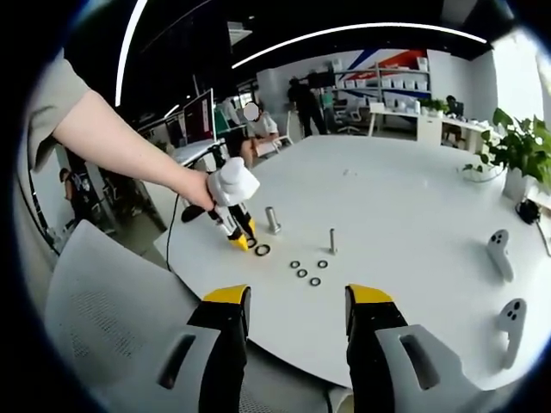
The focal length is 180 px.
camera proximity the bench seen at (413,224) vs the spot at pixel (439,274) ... the spot at pixel (439,274)
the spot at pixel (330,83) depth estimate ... 3300mm
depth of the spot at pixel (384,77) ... 3734mm
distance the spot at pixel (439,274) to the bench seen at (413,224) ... 147mm
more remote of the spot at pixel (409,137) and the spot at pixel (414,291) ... the spot at pixel (409,137)
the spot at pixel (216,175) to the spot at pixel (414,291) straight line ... 384mm
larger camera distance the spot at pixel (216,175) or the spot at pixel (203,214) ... the spot at pixel (203,214)
